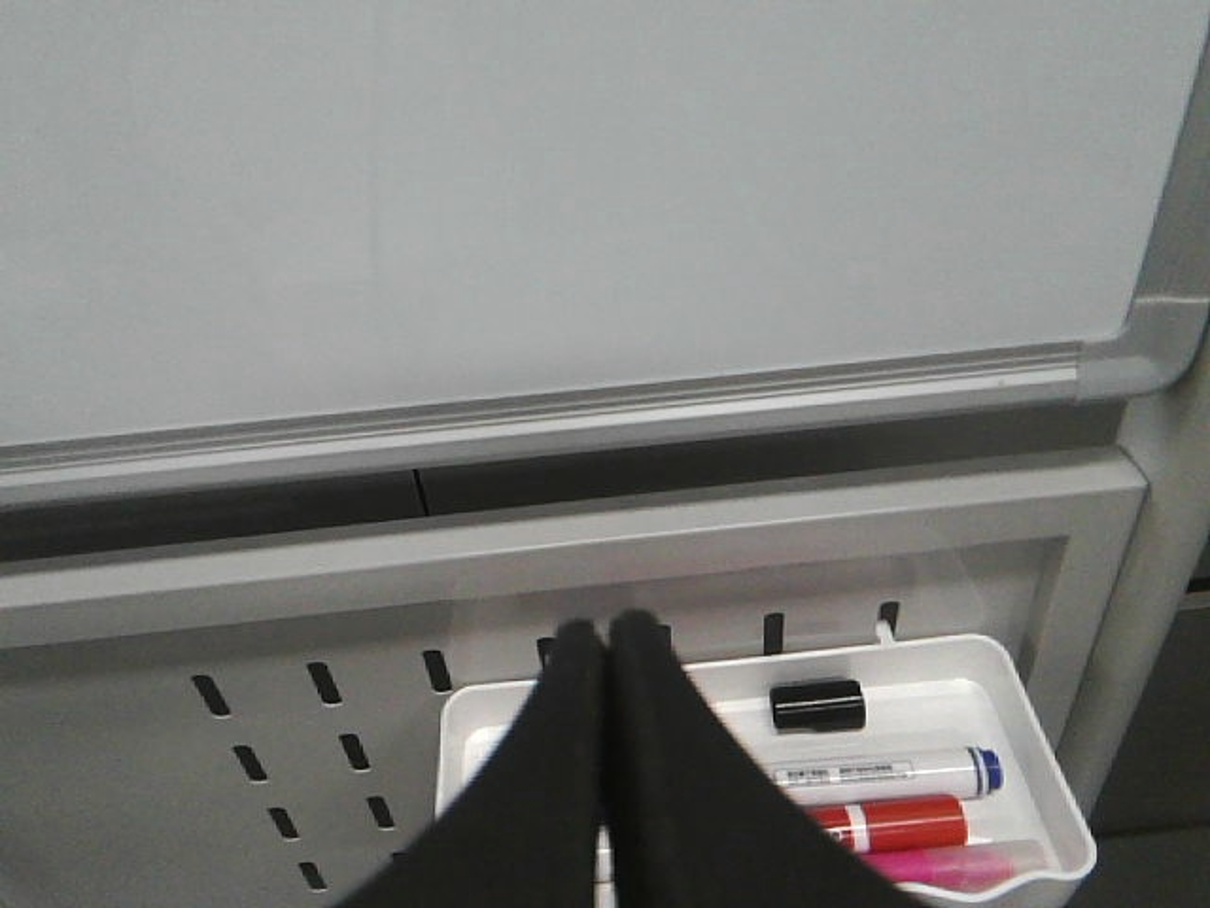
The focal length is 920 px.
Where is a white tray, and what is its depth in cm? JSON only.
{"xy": [1031, 748], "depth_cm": 30.2}
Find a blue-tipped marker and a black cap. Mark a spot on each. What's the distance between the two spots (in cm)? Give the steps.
Blue-tipped marker: pixel (889, 770), depth ≈ 30.8 cm
Black cap: pixel (817, 708), depth ≈ 33.0 cm
Offset in the image plane ≈ 2.3 cm
Depth offset = 33.0 − 30.8 = 2.2 cm
Straight-line distance = √(offset in the image plane² + depth offset²) = √(2.3² + 2.2²) = 3.2 cm
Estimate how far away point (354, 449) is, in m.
0.26
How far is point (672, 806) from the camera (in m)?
0.07
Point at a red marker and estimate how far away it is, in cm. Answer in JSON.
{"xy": [904, 827], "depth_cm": 29.1}
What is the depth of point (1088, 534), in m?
0.30
